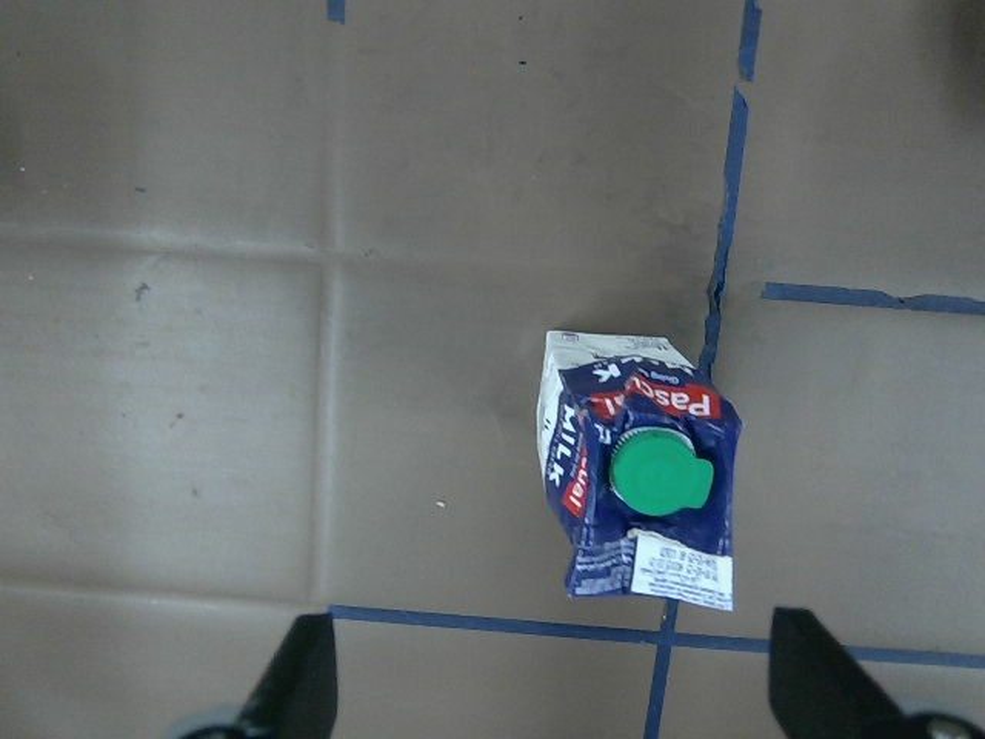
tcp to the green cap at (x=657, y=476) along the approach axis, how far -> 3.9 inches from the fingertips.
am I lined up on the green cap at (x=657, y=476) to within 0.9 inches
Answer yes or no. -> No
